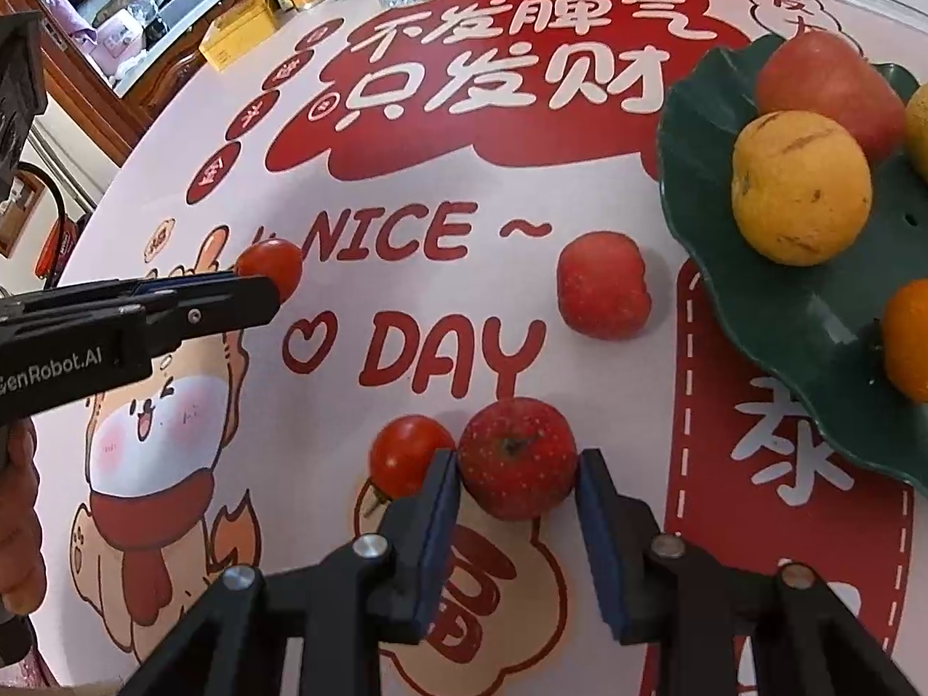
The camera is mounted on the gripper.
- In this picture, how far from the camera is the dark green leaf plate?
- about 0.125 metres
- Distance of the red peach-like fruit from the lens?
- about 0.126 metres
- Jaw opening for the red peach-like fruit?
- about 0.027 metres
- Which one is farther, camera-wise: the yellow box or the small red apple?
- the yellow box
